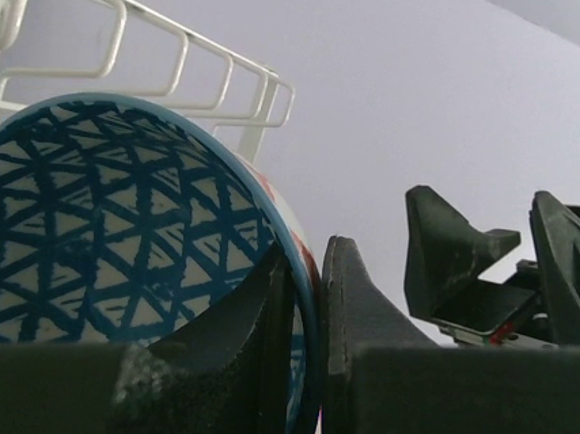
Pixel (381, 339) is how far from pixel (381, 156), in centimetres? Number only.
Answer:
62.6
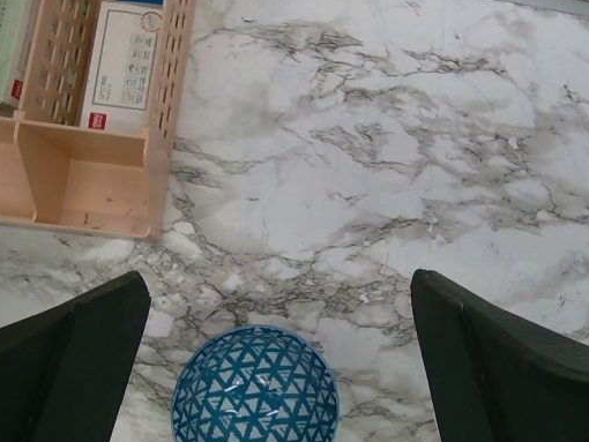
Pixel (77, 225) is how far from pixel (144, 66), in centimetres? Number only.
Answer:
13.9
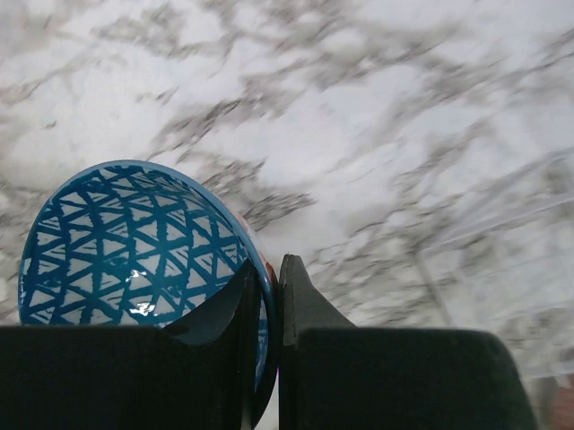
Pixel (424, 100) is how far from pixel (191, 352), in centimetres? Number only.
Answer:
35.3
